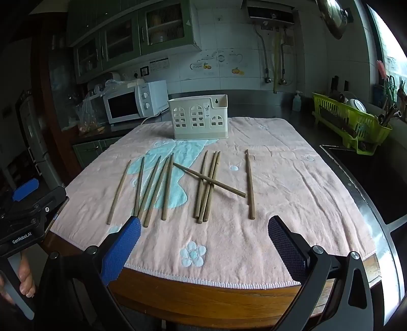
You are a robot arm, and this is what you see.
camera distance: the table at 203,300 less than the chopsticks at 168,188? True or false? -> True
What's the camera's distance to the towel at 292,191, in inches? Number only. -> 10.9
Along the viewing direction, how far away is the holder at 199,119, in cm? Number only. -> 49.0
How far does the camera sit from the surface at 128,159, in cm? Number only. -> 46.3
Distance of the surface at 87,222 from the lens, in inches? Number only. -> 9.9
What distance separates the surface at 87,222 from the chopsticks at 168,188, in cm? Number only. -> 19.7
